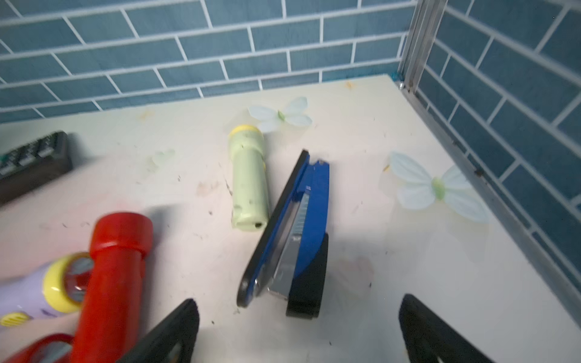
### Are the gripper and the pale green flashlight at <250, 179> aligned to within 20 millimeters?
no

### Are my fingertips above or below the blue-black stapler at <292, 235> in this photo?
below

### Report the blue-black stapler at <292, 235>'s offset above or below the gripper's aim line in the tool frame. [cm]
down 2.5 centimeters

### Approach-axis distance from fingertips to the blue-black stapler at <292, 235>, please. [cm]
7.8 centimeters

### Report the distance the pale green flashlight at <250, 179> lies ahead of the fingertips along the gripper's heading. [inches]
5.2 inches

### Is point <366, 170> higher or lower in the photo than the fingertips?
higher

